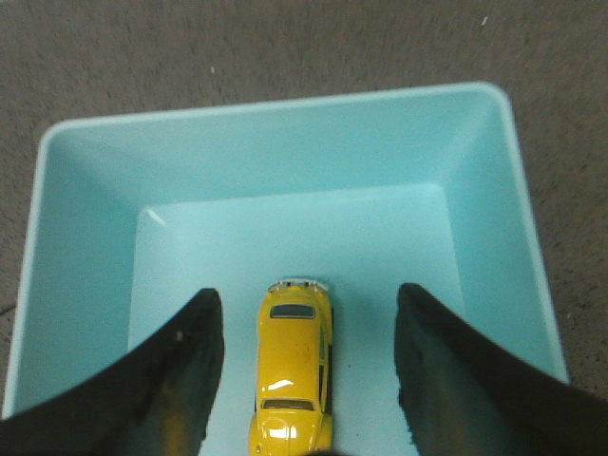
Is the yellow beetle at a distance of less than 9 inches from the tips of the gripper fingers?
Yes
